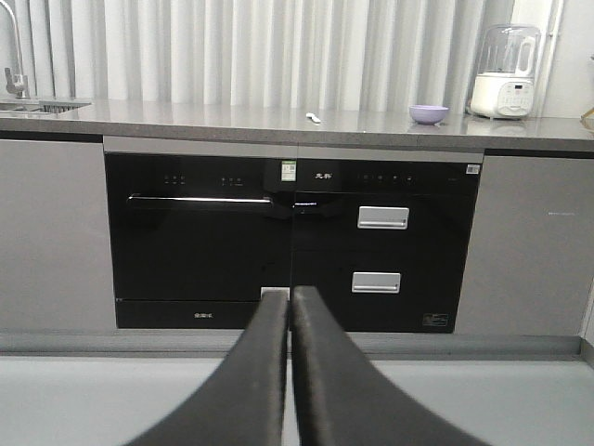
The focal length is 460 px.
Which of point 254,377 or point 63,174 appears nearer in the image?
point 254,377

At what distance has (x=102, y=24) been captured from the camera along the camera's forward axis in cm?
190.9

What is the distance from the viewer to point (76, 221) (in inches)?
57.55

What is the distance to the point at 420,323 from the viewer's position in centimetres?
164.8

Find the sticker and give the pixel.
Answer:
(289, 171)

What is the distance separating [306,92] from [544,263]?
1.136 metres

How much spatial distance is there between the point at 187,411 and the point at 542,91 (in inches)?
90.81

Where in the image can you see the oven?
(200, 242)

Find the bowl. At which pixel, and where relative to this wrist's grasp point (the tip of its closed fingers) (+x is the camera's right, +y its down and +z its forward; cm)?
(430, 113), offset (48.7, -33.6, 146.3)

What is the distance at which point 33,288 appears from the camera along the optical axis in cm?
153.3

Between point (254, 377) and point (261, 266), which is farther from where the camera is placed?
point (261, 266)

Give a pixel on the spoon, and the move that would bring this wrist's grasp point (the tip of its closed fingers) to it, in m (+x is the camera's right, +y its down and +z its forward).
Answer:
(314, 117), offset (0.094, -0.335, 1.516)

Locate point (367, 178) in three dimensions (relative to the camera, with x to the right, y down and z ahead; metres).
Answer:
(0.253, -0.078, 1.467)

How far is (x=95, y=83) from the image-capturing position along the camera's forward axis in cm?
198.0

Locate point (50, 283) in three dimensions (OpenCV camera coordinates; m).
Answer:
(-0.780, 0.265, 1.529)

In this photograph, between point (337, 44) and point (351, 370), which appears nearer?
point (351, 370)

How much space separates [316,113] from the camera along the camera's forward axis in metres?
1.798

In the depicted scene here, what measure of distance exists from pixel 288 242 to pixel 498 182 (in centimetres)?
70.3

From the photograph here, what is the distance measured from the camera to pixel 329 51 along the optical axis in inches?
76.27

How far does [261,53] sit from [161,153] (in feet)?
2.557

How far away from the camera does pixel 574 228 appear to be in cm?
154.9
